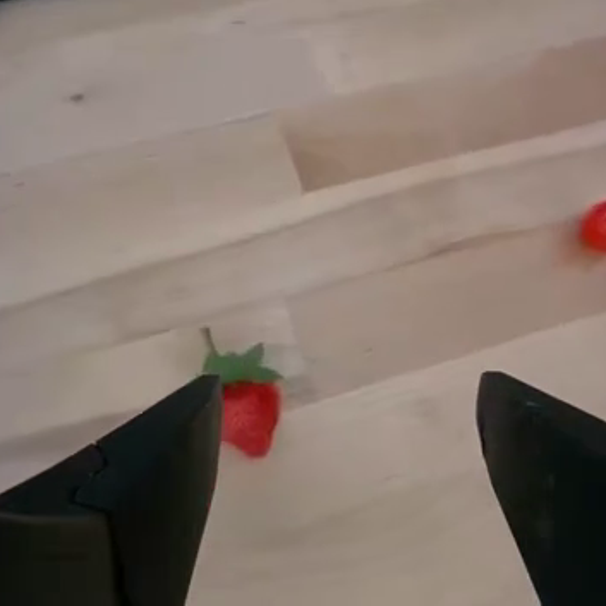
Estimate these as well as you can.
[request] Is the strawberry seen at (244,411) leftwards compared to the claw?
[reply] yes
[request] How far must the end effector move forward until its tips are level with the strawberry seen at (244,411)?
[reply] 92 mm
